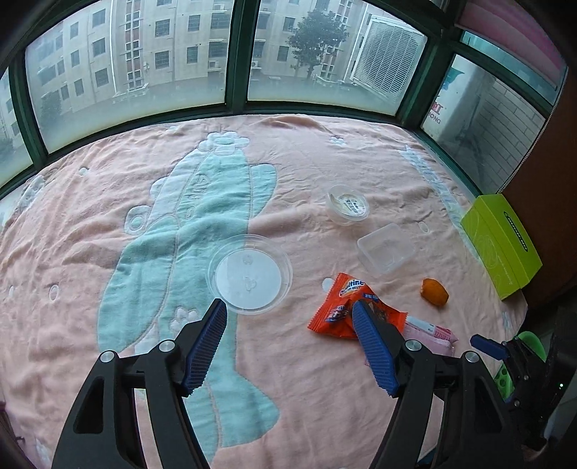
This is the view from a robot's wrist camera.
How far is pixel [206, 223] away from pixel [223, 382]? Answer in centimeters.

19.0 cm

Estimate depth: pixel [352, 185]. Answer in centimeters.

37.5 cm

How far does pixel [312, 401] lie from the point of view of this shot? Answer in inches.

7.1 in

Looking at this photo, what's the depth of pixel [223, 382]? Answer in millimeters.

178 mm

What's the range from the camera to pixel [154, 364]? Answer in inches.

2.4 in

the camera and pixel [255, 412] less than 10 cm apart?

nope

